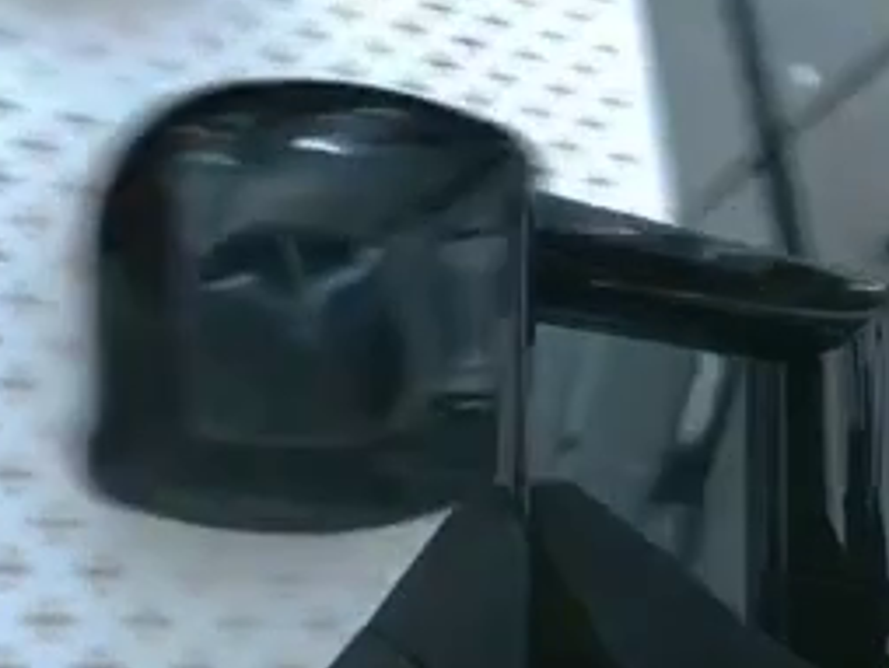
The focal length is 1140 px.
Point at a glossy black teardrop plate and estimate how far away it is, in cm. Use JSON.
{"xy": [309, 222], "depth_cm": 19.8}
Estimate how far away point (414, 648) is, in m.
0.071
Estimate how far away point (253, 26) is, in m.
0.244
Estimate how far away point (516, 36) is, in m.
0.276
